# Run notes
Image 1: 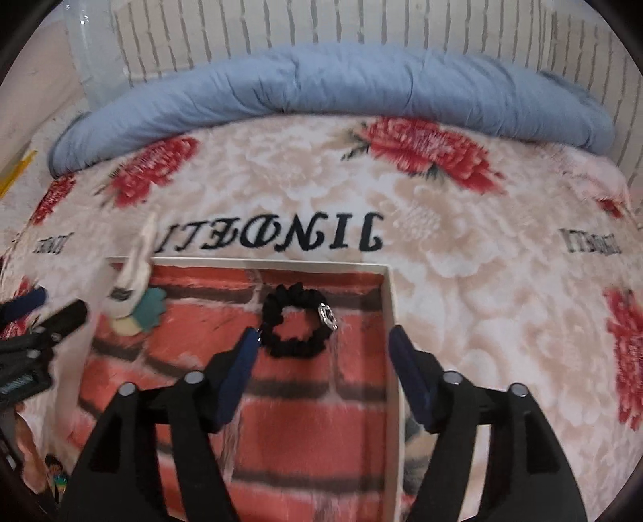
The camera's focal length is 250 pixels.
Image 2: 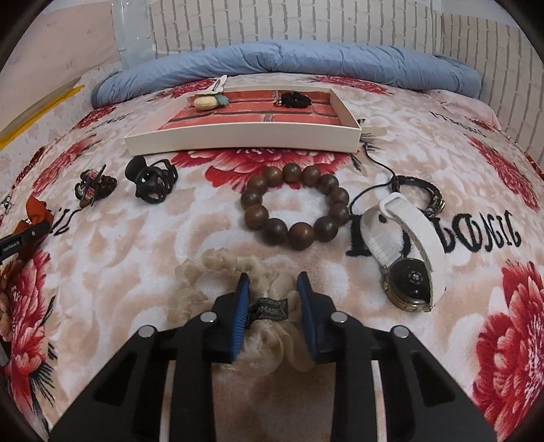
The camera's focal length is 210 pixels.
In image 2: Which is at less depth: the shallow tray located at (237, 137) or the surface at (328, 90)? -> In the depth comparison of the shallow tray located at (237, 137) and the surface at (328, 90), the closer one is the shallow tray located at (237, 137).
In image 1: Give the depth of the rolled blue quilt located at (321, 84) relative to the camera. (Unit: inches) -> In camera coordinates, the rolled blue quilt located at (321, 84) has a depth of 16.5in.
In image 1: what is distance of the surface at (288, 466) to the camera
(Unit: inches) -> Seen from the camera, the surface at (288, 466) lies at a depth of 5.4in.
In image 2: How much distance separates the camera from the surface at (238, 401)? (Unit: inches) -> The estimated depth of the surface at (238, 401) from the camera is 2.9in.
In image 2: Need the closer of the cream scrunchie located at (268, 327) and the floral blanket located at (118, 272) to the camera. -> Of the cream scrunchie located at (268, 327) and the floral blanket located at (118, 272), the lower depth value goes to the cream scrunchie.
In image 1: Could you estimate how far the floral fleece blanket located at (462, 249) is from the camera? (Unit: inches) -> In camera coordinates, the floral fleece blanket located at (462, 249) has a depth of 9.5in.
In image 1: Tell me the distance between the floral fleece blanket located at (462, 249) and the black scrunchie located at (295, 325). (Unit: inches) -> Measured in 3D, the distance from the floral fleece blanket located at (462, 249) to the black scrunchie located at (295, 325) is 7.5in.
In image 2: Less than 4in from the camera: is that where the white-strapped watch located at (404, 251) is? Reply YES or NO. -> NO
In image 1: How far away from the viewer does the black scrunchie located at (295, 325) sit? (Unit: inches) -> The black scrunchie located at (295, 325) appears at a camera distance of 8.1in.
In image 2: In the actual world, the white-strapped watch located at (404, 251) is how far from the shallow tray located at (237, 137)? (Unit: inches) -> distance from the white-strapped watch located at (404, 251) to the shallow tray located at (237, 137) is roughly 8.5in
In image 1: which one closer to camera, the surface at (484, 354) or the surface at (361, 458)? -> In the comparison between the surface at (484, 354) and the surface at (361, 458), the closer to the camera is the surface at (361, 458).
